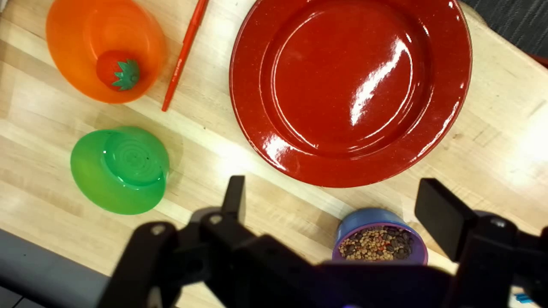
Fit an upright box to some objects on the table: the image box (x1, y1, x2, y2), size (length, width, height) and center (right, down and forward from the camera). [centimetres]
green bowl: [71, 127, 170, 215], [11.5, 11.4, 4.3], [-19.6, 1.6, 41.5] cm

